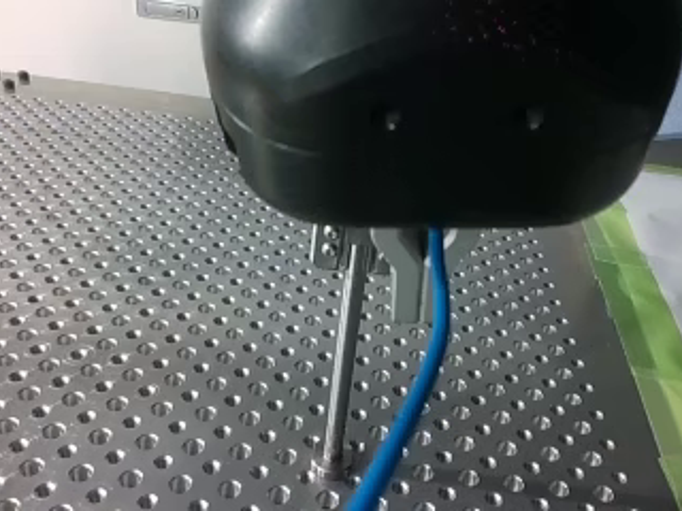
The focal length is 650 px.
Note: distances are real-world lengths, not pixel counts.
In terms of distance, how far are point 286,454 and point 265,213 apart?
0.732ft

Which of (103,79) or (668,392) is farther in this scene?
(103,79)

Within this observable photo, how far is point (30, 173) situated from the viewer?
1.621ft

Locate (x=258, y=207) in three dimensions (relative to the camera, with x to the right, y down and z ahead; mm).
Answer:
(-60, -35, 480)

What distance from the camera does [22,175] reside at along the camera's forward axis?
1.603ft

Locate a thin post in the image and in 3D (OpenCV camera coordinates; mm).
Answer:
(342,360), at (0, 40, 247)

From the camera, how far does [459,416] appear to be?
316mm

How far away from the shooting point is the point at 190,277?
39.3cm

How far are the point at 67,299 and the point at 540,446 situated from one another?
261 millimetres

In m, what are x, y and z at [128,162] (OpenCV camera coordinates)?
(-0.167, -0.073, 0.523)

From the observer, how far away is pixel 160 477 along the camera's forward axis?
0.873ft

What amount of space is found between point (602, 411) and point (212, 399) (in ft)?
0.639

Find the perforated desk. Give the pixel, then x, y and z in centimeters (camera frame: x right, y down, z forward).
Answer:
[73,320], at (-14.1, 3.4, 34.9)

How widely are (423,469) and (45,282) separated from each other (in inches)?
9.42

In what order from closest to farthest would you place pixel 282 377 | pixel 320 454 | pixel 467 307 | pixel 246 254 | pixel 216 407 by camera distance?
pixel 320 454 < pixel 216 407 < pixel 282 377 < pixel 467 307 < pixel 246 254

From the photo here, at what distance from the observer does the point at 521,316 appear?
15.37 inches

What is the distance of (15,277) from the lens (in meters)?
0.383

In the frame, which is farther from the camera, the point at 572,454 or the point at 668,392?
the point at 668,392

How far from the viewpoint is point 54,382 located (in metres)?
0.311
